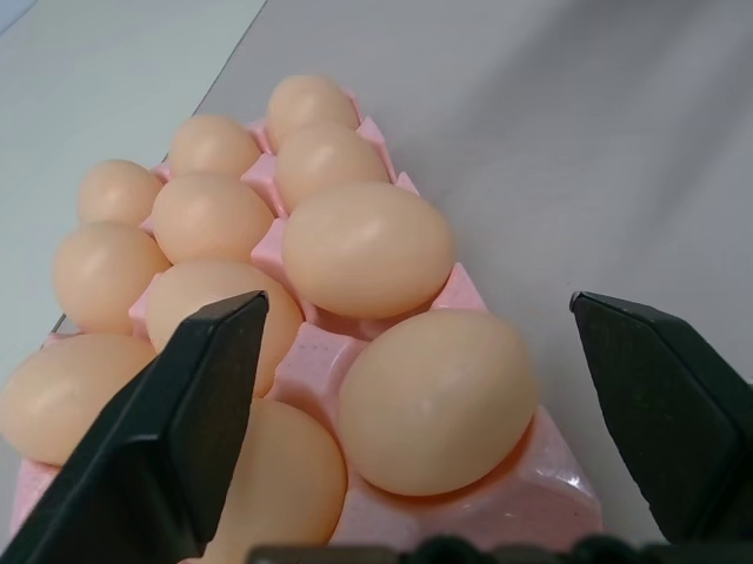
How far is the corner egg from the pink egg carton? -> 1.2 in
is the corner egg thinner than 0.8 in across -> No
Can you tell how far the corner egg is from the camera? -> 3.5 in
